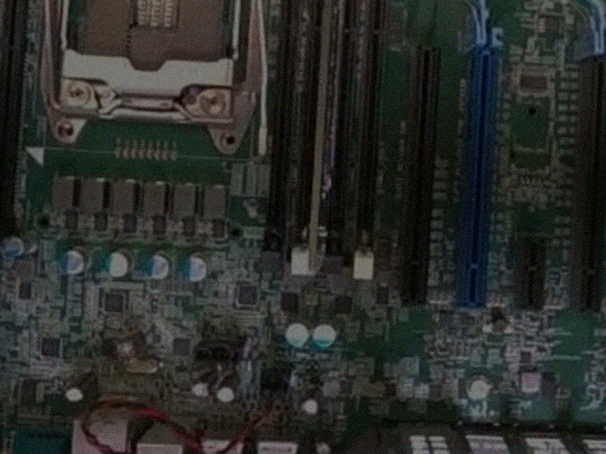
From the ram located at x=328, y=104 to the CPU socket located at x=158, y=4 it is 6.9 cm.
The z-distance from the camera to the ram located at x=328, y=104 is 25.6 cm.
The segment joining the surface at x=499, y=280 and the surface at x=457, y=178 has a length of 3.9 cm.
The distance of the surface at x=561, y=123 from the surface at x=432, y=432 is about 11.6 cm.
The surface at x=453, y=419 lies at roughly 26.8 cm from the camera.
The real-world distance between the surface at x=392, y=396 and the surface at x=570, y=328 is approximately 6.8 cm.
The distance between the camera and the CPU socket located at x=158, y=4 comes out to 25.9 cm.
